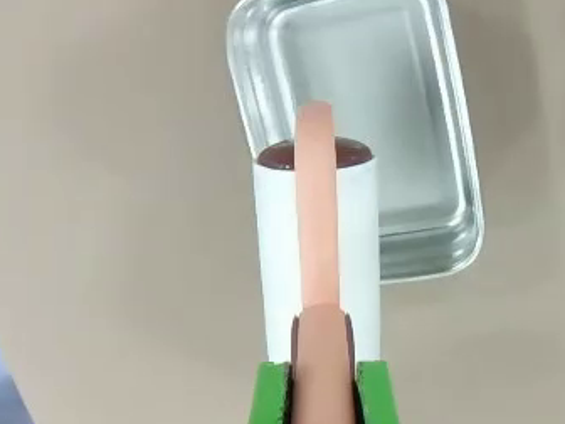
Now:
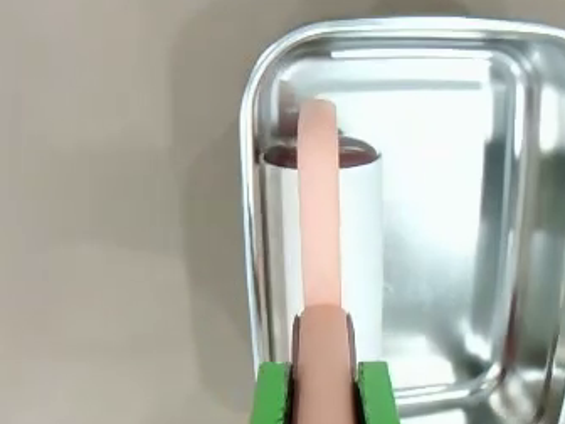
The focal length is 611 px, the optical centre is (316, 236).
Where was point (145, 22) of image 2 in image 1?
[196, 11]
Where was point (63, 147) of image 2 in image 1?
[165, 87]
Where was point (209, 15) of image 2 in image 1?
[228, 0]
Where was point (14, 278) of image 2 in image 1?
[149, 168]
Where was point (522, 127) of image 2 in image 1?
[429, 26]
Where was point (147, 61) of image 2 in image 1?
[201, 32]
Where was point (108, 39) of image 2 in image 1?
[179, 24]
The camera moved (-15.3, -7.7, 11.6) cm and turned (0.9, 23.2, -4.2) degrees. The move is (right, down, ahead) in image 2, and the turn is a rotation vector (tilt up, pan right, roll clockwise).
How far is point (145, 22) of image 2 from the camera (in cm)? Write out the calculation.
In image 1: (196, 11)
Lens distortion: too large to triangulate
Depth ≈ 21.5 cm
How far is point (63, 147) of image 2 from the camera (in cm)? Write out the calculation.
In image 1: (165, 87)
Lens distortion: too large to triangulate
Depth ≈ 22.6 cm
